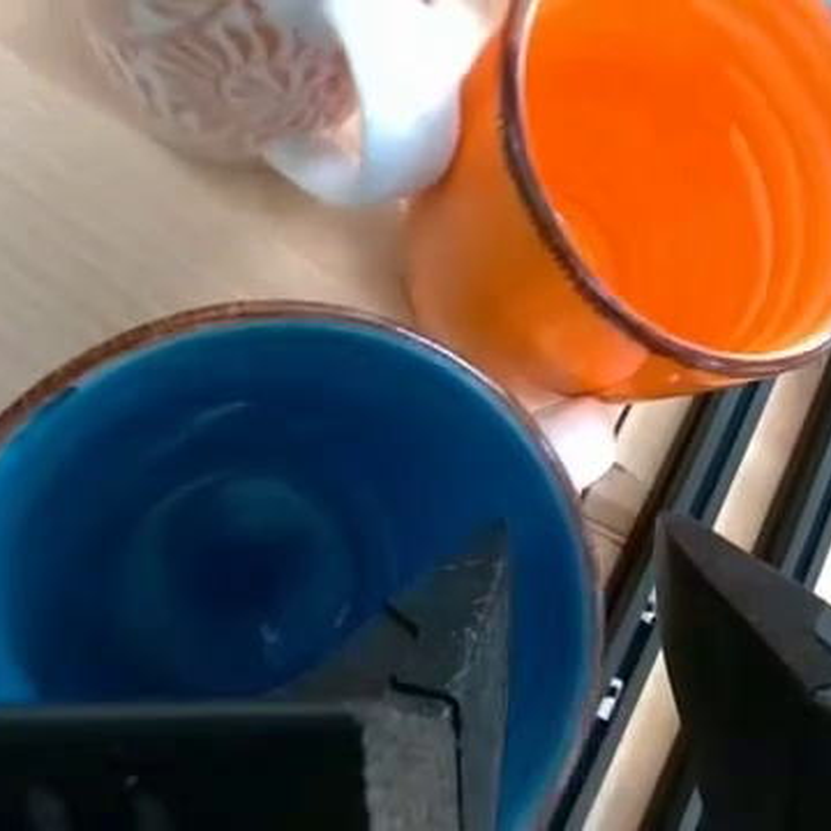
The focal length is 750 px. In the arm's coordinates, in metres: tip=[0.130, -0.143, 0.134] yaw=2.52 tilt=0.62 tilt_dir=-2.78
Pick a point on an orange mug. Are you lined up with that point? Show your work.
Orange mug: at (649, 229)
Spot straight below the gripper: (574, 543)
Error right in the image ≈ 0.055 m
Error up in the image ≈ 0.085 m
Image right, in the arm's axes = (cos(yaw), sin(yaw)) = (cos(2.52), sin(2.52)) = (-0.813, 0.582)
Image up, in the arm's axes = (-sin(yaw), cos(yaw)) = (-0.582, -0.813)
Move = error right × image right + error up × image up = 0.055 × (-0.813, 0.582) + 0.085 × (-0.582, -0.813) = (-0.094, -0.037) m
Goal = tip + move = (0.130, -0.143) + (-0.094, -0.037) = (0.036, -0.180) m
Distance to move = √((-0.094)² + (-0.037)²) = 0.101 m
Lined up (within 0.02 m)? 0.101 ≥ 0.02, so no
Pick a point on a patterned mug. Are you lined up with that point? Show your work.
Patterned mug: at (243, 72)
Spot straight below the gripper: (574, 543)
Error right in the image ≈ -0.052 m
Error up in the image ≈ 0.087 m
Image right, in the arm's axes = (cos(yaw), sin(yaw)) = (cos(2.52), sin(2.52)) = (-0.813, 0.582)
Image up, in the arm's axes = (-sin(yaw), cos(yaw)) = (-0.582, -0.813)
Move = error right × image right + error up × image up = -0.052 × (-0.813, 0.582) + 0.087 × (-0.582, -0.813) = (-0.008, -0.101) m
Goal = tip + move = (0.130, -0.143) + (-0.008, -0.101) = (0.122, -0.244) m
Distance to move = √((-0.008)² + (-0.101)²) = 0.101 m
Lined up (within 0.02 m)? 0.101 ≥ 0.02, so no
